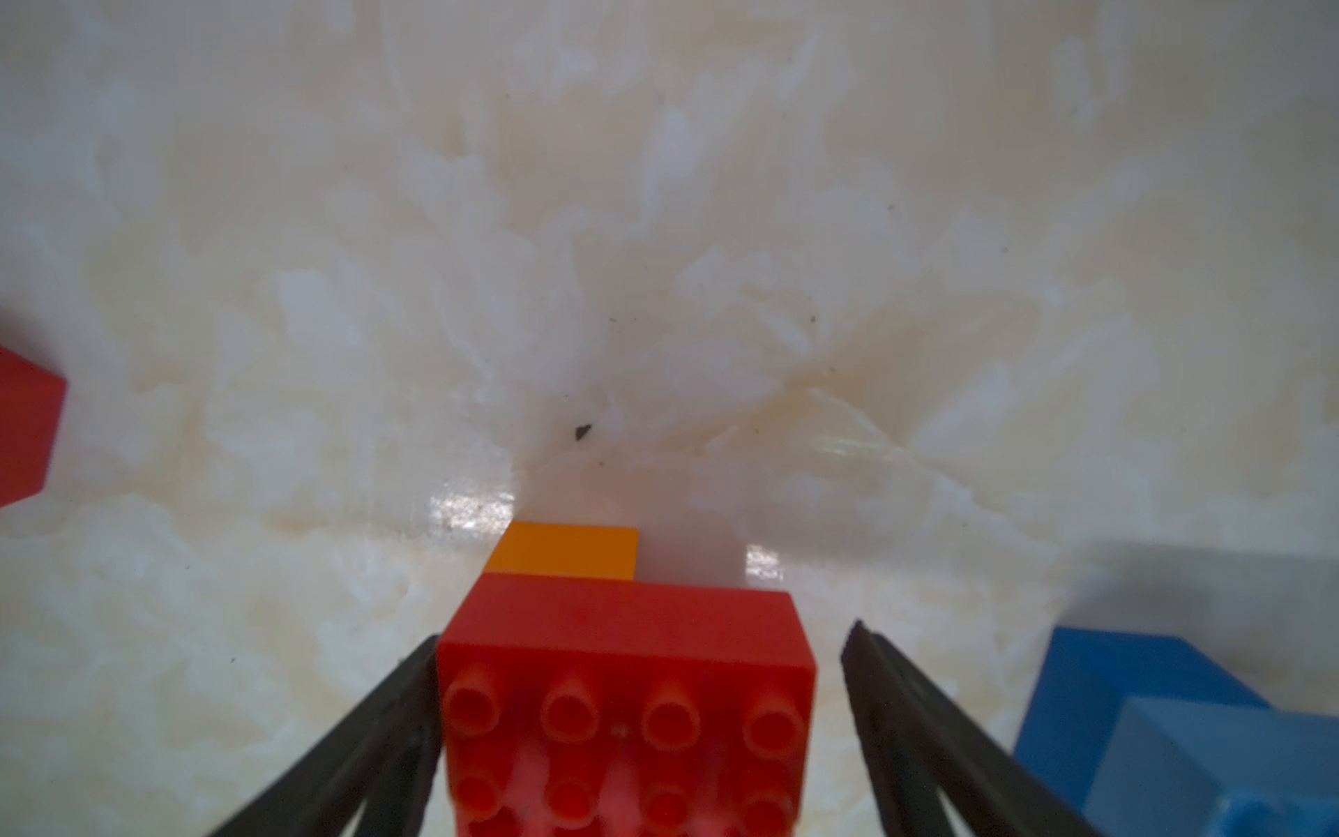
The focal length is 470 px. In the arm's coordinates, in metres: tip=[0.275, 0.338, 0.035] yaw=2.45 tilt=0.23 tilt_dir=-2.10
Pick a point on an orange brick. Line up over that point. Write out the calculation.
Orange brick: pixel (565, 552)
Where the gripper would land: (658, 672)
Offset right in the image: about -0.021 m
Offset up in the image: about 0.018 m
Image right, in the arm's axes = (cos(yaw), sin(yaw)) = (cos(2.45), sin(2.45)) = (-0.770, 0.638)
Image up, in the arm's axes = (-sin(yaw), cos(yaw)) = (-0.638, -0.770)
Move = offset right * image right + offset up * image up = -0.021 * (-0.770, 0.638) + 0.018 * (-0.638, -0.770) = (0.005, -0.027) m
New position = tip + move = (0.275, 0.338) + (0.005, -0.027) = (0.280, 0.311) m
Distance to move = sqrt(0.005^2 + (-0.027)^2) = 0.027 m
Lined up to begin with (within 0.02 m)? 0.027 >= 0.02, so no
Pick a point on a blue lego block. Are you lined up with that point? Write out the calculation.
Blue lego block: pixel (1160, 724)
Where the gripper would land: (658, 672)
Offset right in the image: about 0.102 m
Offset up in the image: about -0.008 m
Image right, in the arm's axes = (cos(yaw), sin(yaw)) = (cos(2.45), sin(2.45)) = (-0.770, 0.638)
Image up, in the arm's axes = (-sin(yaw), cos(yaw)) = (-0.638, -0.770)
Move = offset right * image right + offset up * image up = 0.102 * (-0.770, 0.638) + (-0.008) * (-0.638, -0.770) = (-0.073, 0.071) m
New position = tip + move = (0.275, 0.338) + (-0.073, 0.071) = (0.202, 0.409) m
Distance to move = sqrt((-0.073)^2 + 0.071^2) = 0.102 m
Lined up (within 0.02 m)? 0.102 >= 0.02, so no
